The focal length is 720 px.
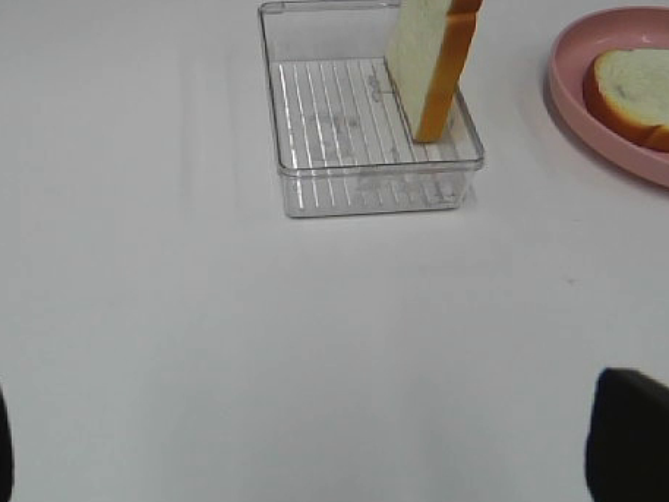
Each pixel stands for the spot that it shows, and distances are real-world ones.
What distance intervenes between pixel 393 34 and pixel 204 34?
0.531 ft

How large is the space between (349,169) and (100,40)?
27.9cm

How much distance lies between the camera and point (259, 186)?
0.495 meters

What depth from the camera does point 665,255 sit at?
478 mm

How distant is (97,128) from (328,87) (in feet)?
0.597

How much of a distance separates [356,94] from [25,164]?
25.3 centimetres

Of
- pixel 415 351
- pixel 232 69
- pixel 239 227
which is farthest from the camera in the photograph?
pixel 232 69

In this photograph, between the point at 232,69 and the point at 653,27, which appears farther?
the point at 653,27

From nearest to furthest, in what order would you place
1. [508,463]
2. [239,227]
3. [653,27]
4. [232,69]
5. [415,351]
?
[508,463] → [415,351] → [239,227] → [232,69] → [653,27]

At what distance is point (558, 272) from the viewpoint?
46.3 centimetres

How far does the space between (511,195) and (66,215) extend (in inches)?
11.83

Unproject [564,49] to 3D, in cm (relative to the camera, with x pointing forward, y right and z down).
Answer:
(58.8, 18.3, -16.2)

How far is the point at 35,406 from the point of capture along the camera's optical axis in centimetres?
38.0

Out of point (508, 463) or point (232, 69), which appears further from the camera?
point (232, 69)

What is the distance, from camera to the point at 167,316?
0.422 meters

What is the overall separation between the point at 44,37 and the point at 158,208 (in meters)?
0.225

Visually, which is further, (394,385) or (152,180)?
(152,180)

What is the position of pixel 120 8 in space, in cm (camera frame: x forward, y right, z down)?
(62.4, -18.7, -21.3)

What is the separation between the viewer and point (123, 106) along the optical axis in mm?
541

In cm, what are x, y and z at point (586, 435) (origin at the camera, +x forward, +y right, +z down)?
(39.2, 13.2, 9.7)

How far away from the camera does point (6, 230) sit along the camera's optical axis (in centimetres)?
45.5

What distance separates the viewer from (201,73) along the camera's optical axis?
22.48 inches

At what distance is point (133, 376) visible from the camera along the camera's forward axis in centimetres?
39.5
